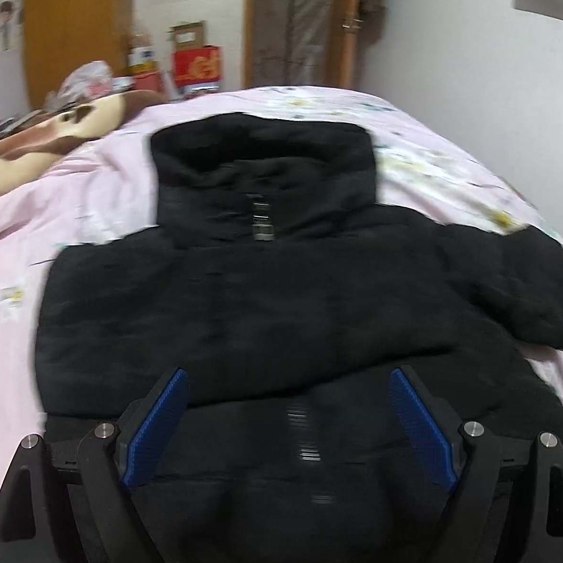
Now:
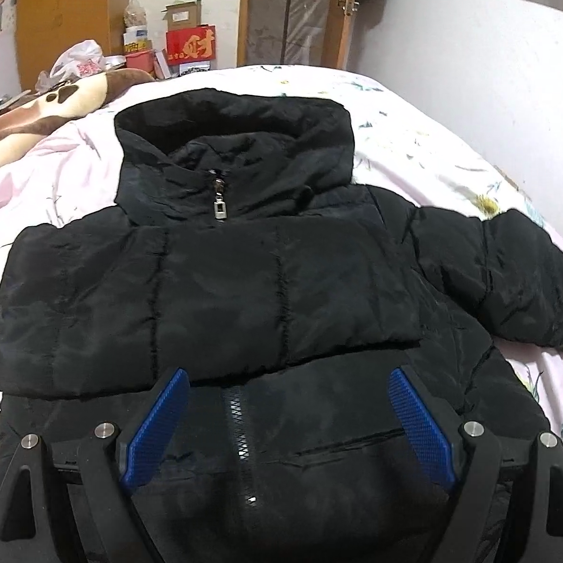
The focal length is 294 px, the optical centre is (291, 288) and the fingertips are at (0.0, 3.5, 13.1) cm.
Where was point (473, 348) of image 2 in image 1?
[500, 351]
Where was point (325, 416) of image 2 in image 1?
[372, 421]
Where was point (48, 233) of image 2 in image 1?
[94, 253]
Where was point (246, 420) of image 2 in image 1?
[308, 428]
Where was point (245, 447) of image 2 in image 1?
[306, 453]
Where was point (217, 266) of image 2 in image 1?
[276, 285]
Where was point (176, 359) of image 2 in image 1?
[242, 373]
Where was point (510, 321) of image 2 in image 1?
[530, 326]
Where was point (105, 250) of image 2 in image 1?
[159, 271]
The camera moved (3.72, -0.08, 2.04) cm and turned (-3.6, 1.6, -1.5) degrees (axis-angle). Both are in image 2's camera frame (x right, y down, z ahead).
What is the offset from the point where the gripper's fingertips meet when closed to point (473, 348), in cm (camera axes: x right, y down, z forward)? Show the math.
Same point in image 1: (500, 351)
Lens distortion: too large to triangulate
Depth: about 21.9 cm
Right of the camera: about 16.1 cm
Down from the camera: about 5.2 cm
From the fingertips = (right, down, depth) - fingertips = (16.1, 5.2, 21.9) - (0.0, 3.5, 13.1) = (16.1, 1.7, 8.8) cm
Between the fingers? no
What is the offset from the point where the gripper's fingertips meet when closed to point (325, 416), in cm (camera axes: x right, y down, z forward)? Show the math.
Same point in image 1: (372, 421)
Lens distortion: too large to triangulate
Depth: about 18.3 cm
Right of the camera: about 2.3 cm
Down from the camera: about 8.6 cm
From the fingertips = (right, down, depth) - fingertips = (2.3, 8.6, 18.3) - (0.0, 3.5, 13.1) = (2.3, 5.1, 5.2) cm
Between the fingers? no
